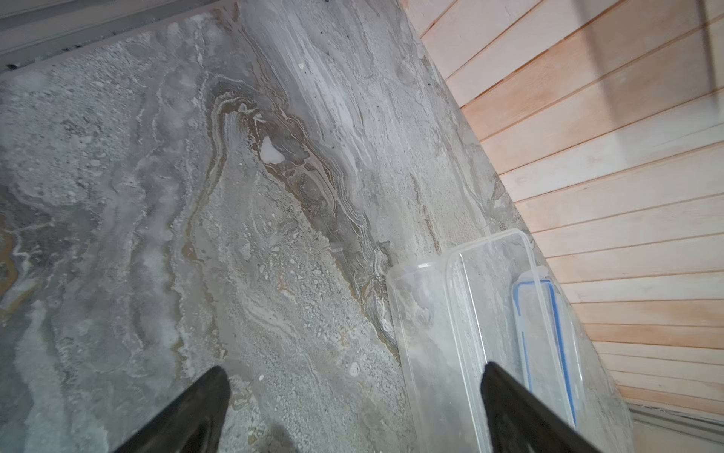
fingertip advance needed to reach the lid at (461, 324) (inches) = 6
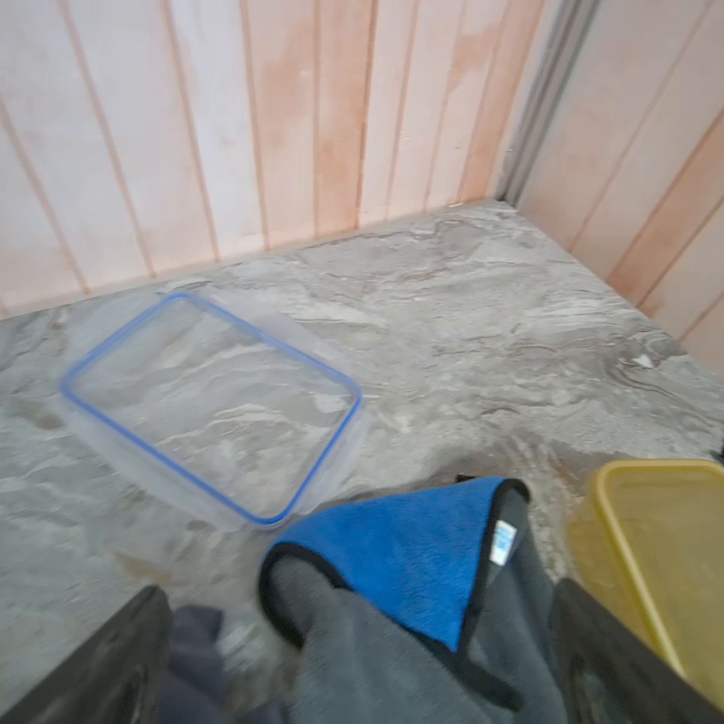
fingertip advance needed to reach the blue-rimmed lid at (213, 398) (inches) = 10
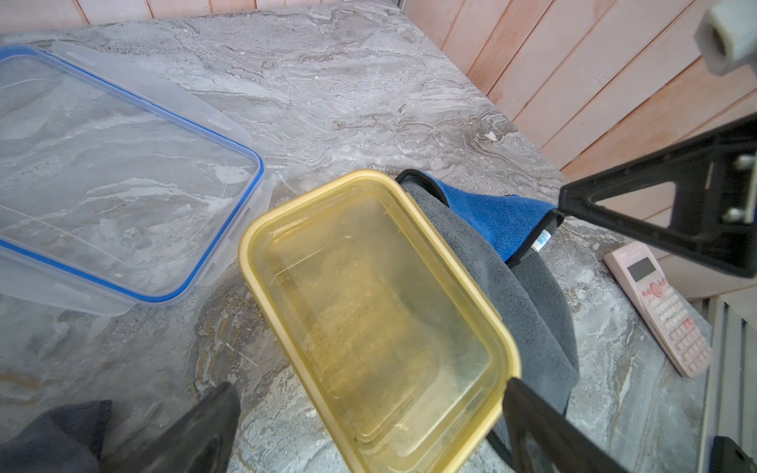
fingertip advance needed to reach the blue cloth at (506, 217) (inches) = 8
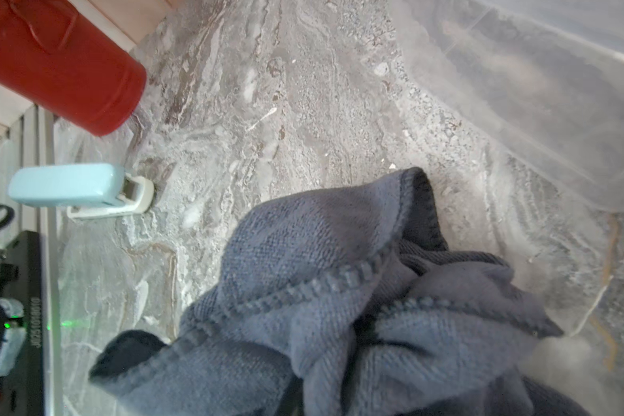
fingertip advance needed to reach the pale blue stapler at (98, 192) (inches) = 5
